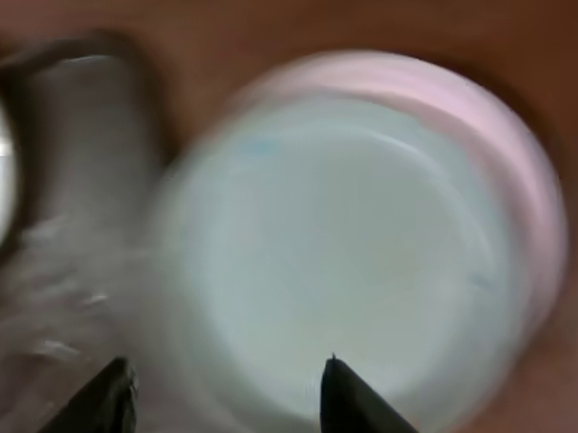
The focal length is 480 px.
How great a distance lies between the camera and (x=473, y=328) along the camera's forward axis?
0.267 m

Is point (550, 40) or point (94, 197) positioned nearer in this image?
point (550, 40)

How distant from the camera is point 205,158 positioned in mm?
286

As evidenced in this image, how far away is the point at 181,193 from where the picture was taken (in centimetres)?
29.1

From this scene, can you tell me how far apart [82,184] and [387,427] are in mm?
287

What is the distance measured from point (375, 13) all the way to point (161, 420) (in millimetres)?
285

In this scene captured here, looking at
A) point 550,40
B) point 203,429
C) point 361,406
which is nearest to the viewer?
point 361,406

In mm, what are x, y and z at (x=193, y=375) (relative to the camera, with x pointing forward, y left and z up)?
(302, 62, -103)

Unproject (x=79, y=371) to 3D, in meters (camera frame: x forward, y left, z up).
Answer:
(0.318, 0.147, -0.109)

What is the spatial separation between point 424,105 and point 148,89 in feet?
0.541

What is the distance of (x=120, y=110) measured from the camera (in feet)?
0.972

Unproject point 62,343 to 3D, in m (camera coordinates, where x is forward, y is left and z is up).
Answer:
(0.319, 0.161, -0.090)

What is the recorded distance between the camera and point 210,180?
28.3cm

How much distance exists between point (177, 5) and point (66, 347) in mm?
244

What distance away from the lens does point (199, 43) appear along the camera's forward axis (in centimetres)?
28.4

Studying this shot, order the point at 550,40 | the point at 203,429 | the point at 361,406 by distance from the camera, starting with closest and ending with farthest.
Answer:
1. the point at 361,406
2. the point at 550,40
3. the point at 203,429

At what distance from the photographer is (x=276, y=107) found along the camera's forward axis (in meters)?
0.276

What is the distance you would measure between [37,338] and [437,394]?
0.266 metres

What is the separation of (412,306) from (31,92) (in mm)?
283

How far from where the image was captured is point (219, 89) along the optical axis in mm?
284

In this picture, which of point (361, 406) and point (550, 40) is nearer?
point (361, 406)

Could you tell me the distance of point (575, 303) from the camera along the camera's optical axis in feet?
0.856

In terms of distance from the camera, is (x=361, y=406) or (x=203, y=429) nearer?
(x=361, y=406)
